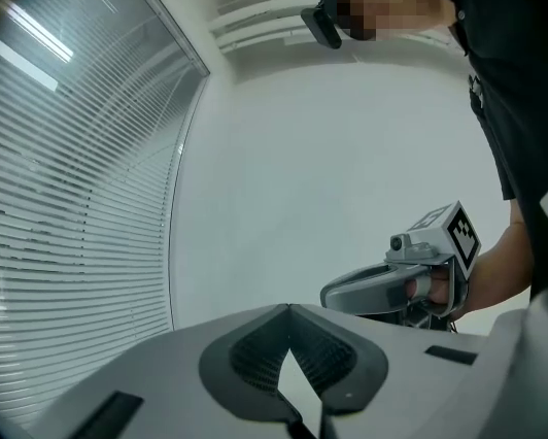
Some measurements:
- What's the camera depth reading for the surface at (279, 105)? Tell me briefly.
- It's 94.3 centimetres away.
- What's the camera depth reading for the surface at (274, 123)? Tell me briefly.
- It's 91.5 centimetres away.
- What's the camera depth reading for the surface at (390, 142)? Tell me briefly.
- It's 67.5 centimetres away.
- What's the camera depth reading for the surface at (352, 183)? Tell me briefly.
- It's 69.5 centimetres away.
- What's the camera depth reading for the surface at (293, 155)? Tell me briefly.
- It's 82.1 centimetres away.
